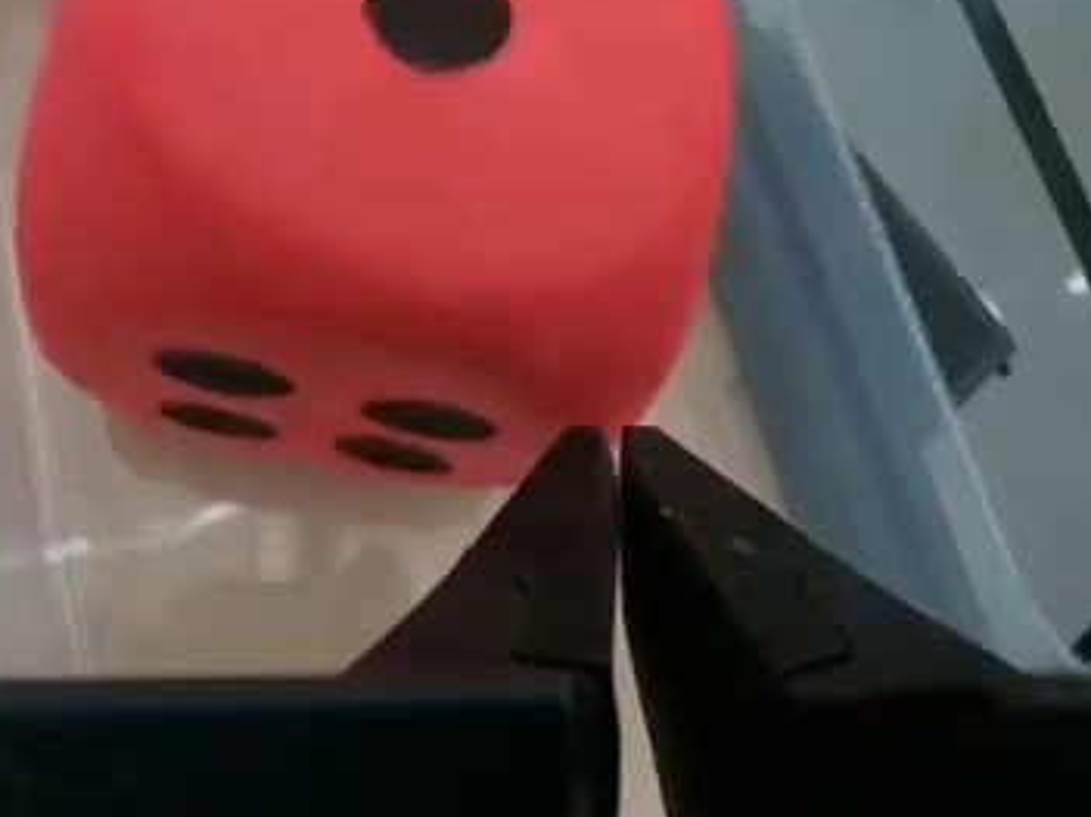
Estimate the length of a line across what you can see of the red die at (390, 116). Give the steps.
Real size ≈ 8.2 cm
Edges: (53, 32), (720, 199)
Size in pixels = √((720 - 53)² + (199 - 32)²) = 688 px
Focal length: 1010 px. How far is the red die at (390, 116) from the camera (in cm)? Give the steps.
Depth = focal length × real size / size in pixels = 1010 × 8.2 / 688 = 12.0 cm
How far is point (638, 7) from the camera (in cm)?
12.8
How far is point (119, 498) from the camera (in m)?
0.167
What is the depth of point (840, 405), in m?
0.172
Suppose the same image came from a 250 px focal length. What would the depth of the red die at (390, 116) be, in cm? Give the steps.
Depth = focal length × real size / size in pixels = 250 × 8.2 / 688 = 3.0 cm
